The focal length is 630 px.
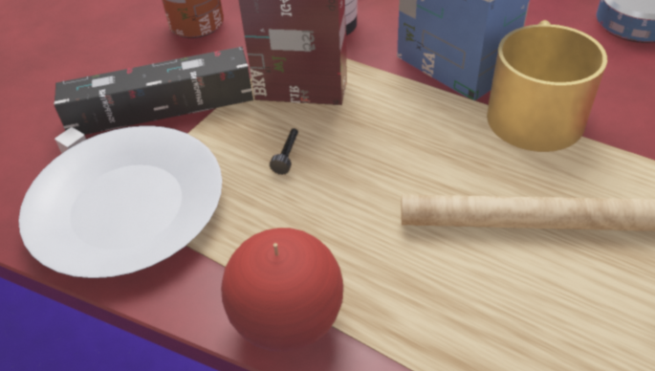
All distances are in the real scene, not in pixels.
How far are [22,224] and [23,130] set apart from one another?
0.502 feet

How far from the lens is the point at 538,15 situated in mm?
722

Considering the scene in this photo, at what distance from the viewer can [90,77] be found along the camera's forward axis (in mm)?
608

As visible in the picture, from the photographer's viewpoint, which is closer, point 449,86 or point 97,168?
point 97,168

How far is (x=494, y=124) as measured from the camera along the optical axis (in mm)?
585

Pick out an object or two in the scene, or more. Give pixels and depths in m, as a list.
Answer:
- mug [544,103]: 0.532 m
- can [643,9]: 0.658 m
- box [154,92]: 0.600 m
- plate [120,202]: 0.546 m

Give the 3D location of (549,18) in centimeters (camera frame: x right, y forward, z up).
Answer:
(24.9, 71.7, 18.7)

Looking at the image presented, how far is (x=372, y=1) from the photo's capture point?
2.494ft

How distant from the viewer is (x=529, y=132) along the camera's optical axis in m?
0.559

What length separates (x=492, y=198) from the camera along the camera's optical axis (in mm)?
504

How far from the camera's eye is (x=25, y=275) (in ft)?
1.661

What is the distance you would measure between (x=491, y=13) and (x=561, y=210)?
0.604 ft

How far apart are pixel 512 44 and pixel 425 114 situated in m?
0.100

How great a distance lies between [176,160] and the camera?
1.874 feet

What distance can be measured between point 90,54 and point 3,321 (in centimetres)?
109.6

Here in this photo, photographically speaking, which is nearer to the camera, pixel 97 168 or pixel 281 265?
pixel 281 265

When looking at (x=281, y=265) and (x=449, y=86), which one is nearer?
(x=281, y=265)

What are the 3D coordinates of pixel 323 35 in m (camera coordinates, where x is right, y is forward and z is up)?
(-0.003, 0.570, 0.135)
